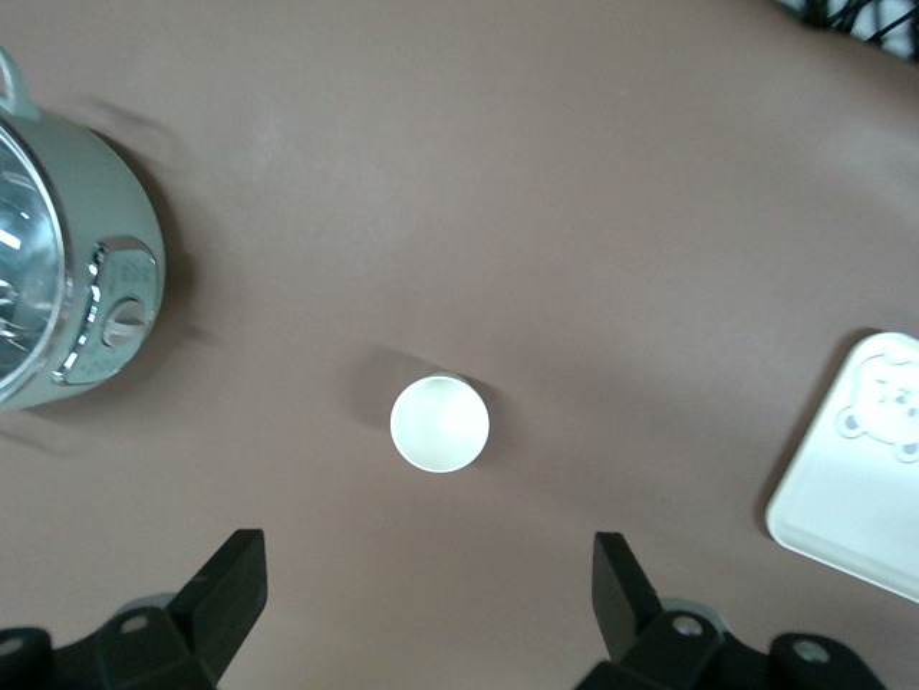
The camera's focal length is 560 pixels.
Gripper aimed at the cup seen at (441, 423), within 0.04 meters? True or false?
Answer:
true
How far in front of the end effector tip, along its axis, is the cup seen at (441, 423)? Answer in metres.
Answer:
0.285
